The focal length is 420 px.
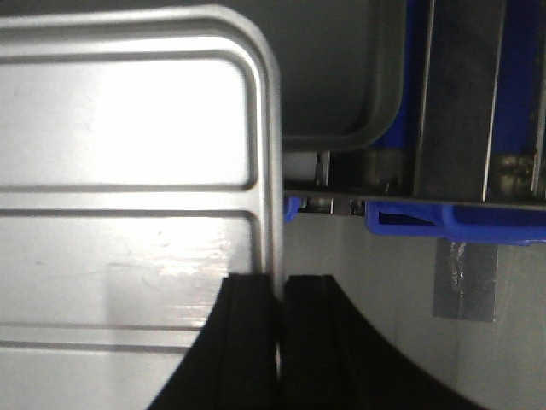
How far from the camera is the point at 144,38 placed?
4.81 inches

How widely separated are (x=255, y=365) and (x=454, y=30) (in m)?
0.248

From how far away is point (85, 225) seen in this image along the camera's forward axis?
0.425ft

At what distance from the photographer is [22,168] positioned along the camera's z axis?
127 millimetres

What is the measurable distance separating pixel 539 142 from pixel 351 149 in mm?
108

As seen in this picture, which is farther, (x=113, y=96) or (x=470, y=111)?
(x=470, y=111)

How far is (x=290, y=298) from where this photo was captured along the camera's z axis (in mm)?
102

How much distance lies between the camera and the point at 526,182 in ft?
0.836

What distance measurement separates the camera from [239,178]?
0.124 metres

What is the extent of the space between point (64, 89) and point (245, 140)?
54 millimetres

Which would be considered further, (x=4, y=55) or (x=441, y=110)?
(x=441, y=110)

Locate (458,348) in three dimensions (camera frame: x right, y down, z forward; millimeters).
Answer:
(408, 347, 932)

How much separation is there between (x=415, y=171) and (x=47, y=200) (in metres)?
0.213

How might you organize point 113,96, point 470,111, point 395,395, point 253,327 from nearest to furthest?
point 395,395 < point 253,327 < point 113,96 < point 470,111

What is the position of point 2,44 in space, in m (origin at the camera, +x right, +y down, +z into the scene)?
(-0.078, -0.042, 0.122)

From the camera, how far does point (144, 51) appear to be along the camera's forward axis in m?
0.123

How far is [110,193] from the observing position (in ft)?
0.414

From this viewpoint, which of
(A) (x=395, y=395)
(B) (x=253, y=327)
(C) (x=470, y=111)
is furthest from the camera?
(C) (x=470, y=111)

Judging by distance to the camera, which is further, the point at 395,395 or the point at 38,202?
the point at 38,202

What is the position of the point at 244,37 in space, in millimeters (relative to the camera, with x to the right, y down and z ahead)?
(-8, -43, 118)

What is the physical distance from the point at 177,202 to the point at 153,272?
2.3 centimetres

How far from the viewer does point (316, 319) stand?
93mm
